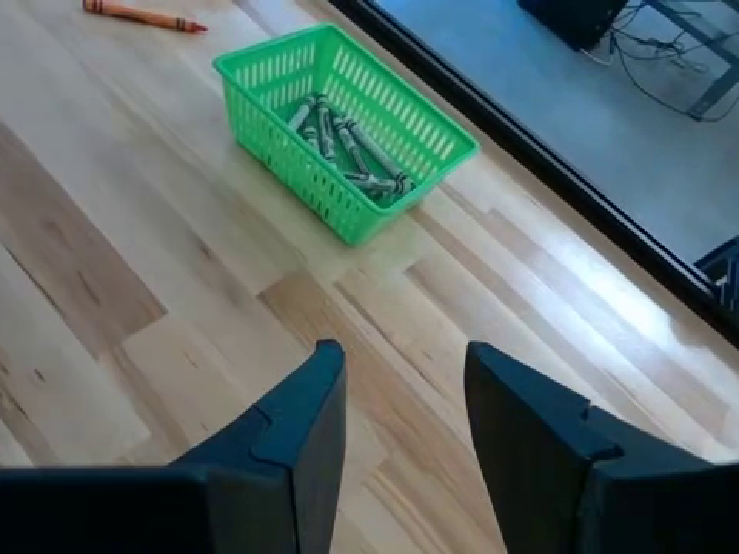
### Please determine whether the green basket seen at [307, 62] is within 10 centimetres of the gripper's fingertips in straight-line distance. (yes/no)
No

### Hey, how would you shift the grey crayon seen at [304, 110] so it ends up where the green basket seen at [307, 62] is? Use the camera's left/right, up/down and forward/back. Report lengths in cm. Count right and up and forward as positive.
(0.3, 3.3, -0.9)

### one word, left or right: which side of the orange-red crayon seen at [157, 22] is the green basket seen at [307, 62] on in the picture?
right

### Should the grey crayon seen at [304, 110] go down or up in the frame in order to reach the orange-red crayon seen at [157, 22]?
up

